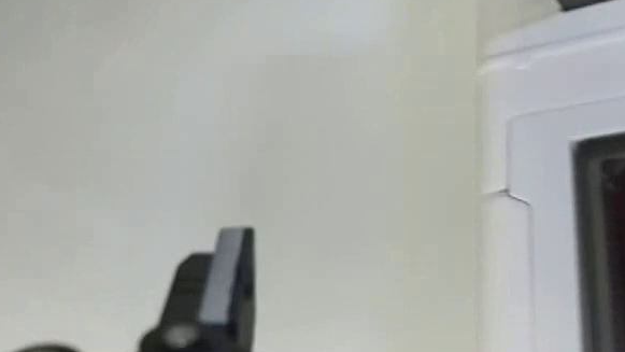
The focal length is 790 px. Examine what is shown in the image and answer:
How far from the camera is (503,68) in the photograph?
0.318 metres

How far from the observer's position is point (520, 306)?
28.2cm

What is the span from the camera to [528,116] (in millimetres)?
305

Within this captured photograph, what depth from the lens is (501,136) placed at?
31.0 cm

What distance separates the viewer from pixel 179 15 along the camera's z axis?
3.542 feet

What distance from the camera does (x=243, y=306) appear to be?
0.132 m

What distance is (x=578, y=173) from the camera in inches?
11.48

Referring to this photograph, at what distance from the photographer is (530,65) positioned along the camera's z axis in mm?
312
